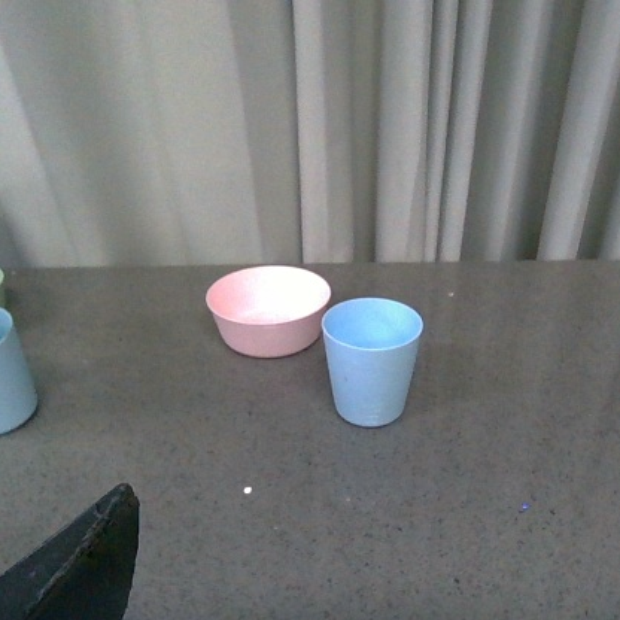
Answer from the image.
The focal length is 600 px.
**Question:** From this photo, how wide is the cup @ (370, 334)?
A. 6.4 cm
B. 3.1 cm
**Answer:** A

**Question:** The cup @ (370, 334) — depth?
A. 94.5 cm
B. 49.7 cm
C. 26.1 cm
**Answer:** B

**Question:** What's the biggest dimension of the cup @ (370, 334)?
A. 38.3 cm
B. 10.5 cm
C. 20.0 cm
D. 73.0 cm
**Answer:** B

